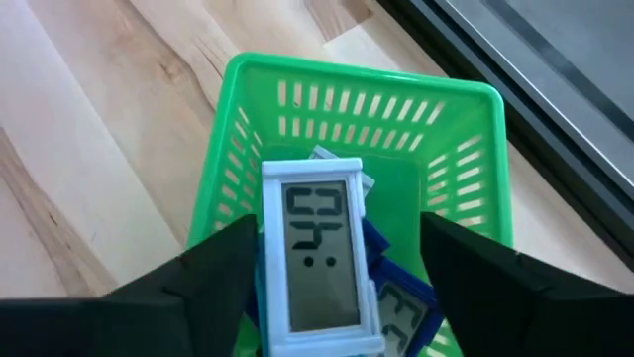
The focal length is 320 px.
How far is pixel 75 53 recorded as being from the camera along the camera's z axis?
0.19 m

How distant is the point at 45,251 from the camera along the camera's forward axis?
159 millimetres

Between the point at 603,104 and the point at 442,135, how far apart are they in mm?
137

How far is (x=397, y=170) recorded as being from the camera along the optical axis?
176 millimetres

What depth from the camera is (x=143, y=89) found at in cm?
18.6

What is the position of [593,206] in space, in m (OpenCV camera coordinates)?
(0.151, 0.017, 0.172)

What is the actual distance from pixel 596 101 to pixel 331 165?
0.659ft

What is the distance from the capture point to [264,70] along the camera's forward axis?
0.13 meters

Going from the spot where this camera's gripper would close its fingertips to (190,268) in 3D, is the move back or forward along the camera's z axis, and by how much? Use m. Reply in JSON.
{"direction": "back", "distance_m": 0.041}

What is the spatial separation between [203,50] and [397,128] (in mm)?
127

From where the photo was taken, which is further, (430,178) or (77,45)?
(77,45)

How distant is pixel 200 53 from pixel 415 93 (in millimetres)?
133

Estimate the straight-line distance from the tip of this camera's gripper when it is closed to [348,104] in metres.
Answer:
0.06

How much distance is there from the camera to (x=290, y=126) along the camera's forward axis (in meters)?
0.16

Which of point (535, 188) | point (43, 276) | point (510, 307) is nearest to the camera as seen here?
point (510, 307)

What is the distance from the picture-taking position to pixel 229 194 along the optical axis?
129 millimetres

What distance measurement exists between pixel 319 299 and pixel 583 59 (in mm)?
239

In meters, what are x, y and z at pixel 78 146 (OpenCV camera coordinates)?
(-0.128, -0.016, 0.174)

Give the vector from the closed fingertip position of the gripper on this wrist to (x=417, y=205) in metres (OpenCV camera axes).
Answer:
(0.044, -0.003, 0.063)

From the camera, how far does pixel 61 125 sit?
0.18 metres

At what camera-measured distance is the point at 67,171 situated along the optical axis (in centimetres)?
17.0

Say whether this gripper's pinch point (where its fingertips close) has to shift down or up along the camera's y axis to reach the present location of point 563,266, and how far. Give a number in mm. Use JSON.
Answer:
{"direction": "down", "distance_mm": 30}

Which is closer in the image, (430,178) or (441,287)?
(441,287)

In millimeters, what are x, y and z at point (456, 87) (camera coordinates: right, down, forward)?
(56, -35, 127)

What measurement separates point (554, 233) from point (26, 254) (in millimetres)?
275

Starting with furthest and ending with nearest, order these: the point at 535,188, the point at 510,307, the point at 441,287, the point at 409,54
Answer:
the point at 409,54, the point at 535,188, the point at 441,287, the point at 510,307

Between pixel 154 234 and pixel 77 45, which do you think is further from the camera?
pixel 77 45
